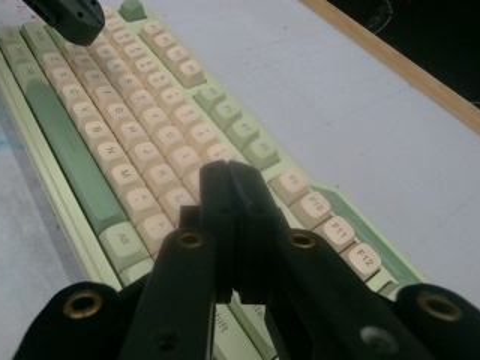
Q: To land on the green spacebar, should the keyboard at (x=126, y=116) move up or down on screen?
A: Down.
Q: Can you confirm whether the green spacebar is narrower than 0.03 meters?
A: Yes.
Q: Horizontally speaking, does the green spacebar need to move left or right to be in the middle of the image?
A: Right.
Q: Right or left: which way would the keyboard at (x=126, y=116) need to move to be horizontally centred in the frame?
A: Right.
